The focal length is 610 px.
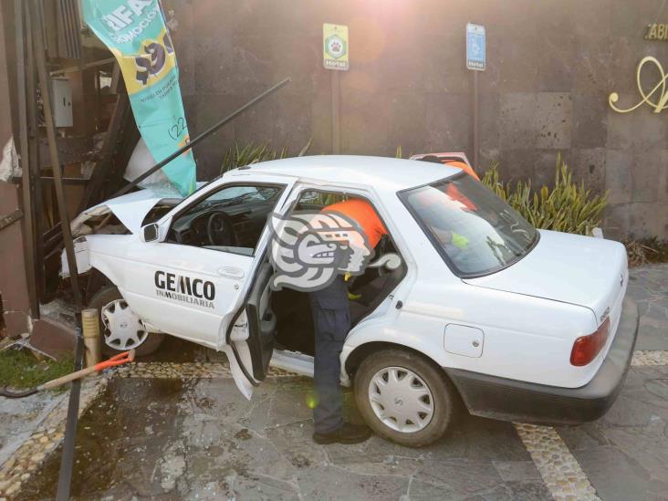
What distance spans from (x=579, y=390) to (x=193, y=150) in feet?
19.9

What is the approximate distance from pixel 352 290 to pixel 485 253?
997mm

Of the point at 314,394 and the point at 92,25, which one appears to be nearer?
the point at 314,394

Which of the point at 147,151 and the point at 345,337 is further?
the point at 147,151

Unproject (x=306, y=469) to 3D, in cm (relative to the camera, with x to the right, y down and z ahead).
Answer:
(-16, 124, 344)

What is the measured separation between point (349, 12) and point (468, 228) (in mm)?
4969

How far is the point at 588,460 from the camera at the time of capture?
138 inches

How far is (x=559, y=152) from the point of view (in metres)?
8.29

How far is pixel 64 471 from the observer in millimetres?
3260

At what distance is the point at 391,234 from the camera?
3.45m

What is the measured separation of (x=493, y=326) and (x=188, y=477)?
1859 millimetres

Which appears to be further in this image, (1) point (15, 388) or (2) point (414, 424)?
(1) point (15, 388)

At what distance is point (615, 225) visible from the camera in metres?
8.60

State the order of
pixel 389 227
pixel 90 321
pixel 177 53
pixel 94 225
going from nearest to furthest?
pixel 389 227
pixel 90 321
pixel 94 225
pixel 177 53

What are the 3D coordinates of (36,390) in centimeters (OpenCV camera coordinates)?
(-193, 91, 396)

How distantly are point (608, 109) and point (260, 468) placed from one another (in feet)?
23.3

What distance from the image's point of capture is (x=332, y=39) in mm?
7254

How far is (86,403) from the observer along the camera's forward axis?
422cm

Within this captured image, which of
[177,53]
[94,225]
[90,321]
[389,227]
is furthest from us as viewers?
[177,53]

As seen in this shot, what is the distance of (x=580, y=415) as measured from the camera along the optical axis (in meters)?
3.04

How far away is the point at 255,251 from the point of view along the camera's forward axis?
3.81 meters

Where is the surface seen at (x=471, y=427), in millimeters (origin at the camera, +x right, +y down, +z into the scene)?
(864, 1113, 3834)

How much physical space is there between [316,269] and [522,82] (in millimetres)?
5698
